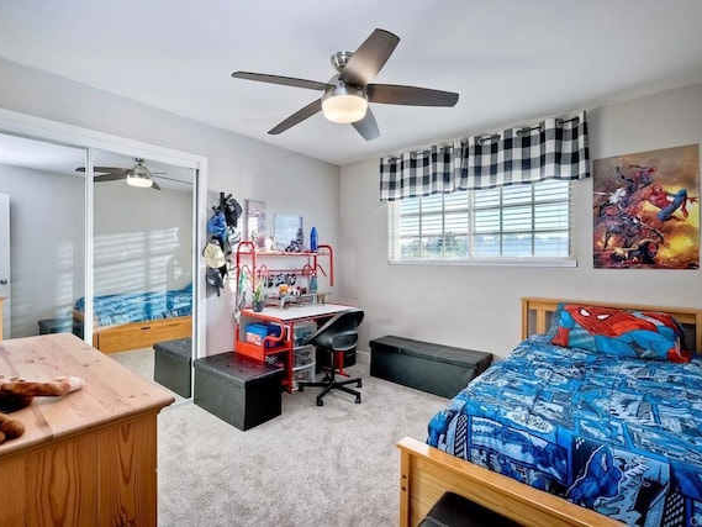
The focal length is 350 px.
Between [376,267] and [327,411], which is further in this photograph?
[376,267]

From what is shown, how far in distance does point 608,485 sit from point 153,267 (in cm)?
325

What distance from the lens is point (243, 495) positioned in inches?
74.6

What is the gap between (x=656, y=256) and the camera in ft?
8.96

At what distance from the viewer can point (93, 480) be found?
916mm

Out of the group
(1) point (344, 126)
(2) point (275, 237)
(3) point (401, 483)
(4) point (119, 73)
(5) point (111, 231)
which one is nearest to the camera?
(3) point (401, 483)

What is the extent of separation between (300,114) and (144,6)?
94 cm

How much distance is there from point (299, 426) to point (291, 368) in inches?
26.7

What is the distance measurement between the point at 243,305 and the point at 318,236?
134 cm

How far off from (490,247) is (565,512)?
8.58 ft

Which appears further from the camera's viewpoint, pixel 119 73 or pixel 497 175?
pixel 497 175

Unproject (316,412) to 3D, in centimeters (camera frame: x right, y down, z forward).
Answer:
(-29, 122, 289)

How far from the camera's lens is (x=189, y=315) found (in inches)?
126

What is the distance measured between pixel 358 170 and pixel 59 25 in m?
3.10

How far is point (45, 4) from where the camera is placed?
1.68 meters

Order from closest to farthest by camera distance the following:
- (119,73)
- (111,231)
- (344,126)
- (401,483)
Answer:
(401,483) → (119,73) → (111,231) → (344,126)

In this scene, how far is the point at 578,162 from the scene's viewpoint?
297 cm

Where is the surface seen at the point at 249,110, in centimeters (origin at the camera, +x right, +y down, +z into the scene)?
(-84, -127, 290)

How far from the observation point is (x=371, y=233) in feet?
14.3

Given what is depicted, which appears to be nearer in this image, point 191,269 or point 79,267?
point 79,267

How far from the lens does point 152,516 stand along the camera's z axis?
103 cm

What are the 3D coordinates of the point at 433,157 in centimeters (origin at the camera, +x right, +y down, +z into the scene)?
(86, -111, 373)

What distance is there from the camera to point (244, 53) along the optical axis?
2.12m
